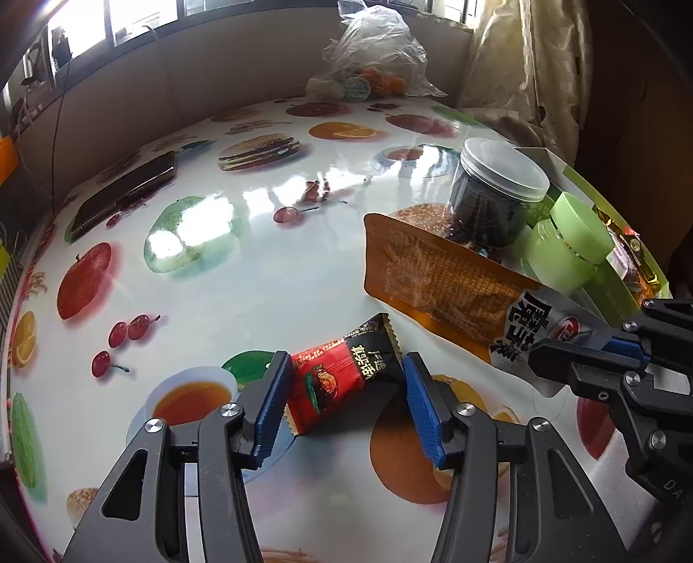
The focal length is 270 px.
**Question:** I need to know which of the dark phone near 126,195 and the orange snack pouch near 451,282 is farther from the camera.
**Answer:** dark phone

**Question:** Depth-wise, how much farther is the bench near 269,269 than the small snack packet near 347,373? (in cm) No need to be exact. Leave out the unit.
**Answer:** 5

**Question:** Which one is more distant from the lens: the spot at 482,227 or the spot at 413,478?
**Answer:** spot at 482,227

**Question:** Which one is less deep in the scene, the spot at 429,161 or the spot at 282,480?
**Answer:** spot at 282,480

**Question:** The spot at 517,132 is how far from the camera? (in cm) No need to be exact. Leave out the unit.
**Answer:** 48

